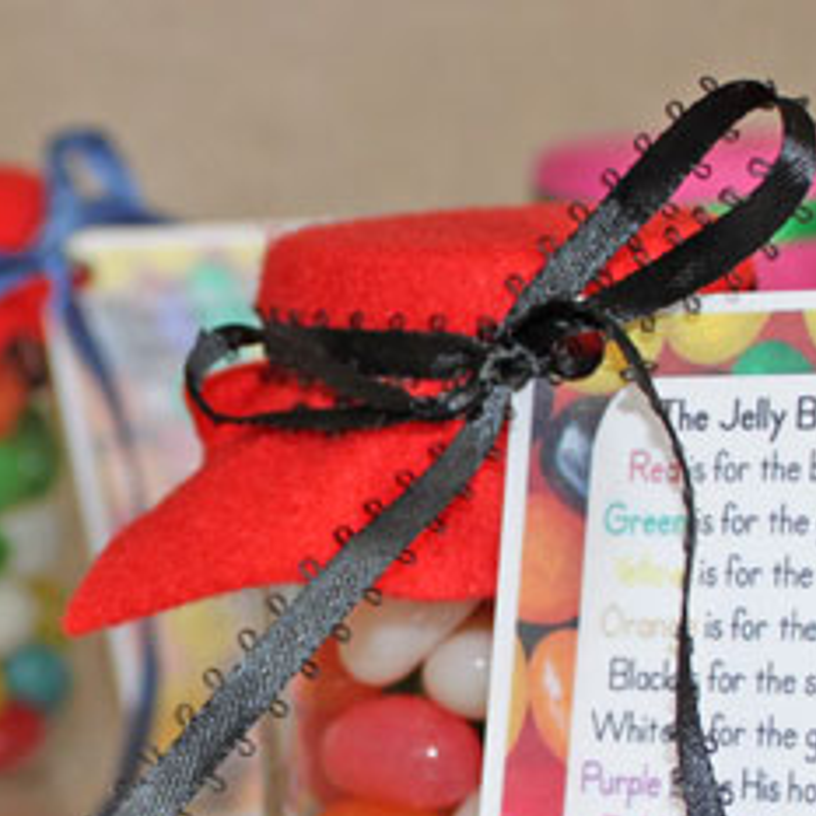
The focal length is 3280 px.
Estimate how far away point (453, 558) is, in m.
0.365
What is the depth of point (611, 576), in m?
0.358
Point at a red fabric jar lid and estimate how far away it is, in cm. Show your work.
Position in the image: (334, 471)
Edges: (82, 632), (544, 204)
Size in the image = sqrt((544 - 82)^2 + (632 - 204)^2) = 630 px
Physical size ≈ 7.1 cm
Distance from the camera = focal length * physical size / size in the image = 3280 * 7.1 / 630 = 37.0 cm
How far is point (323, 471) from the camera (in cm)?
36.9
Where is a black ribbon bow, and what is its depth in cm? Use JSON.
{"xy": [390, 534], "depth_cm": 36.1}
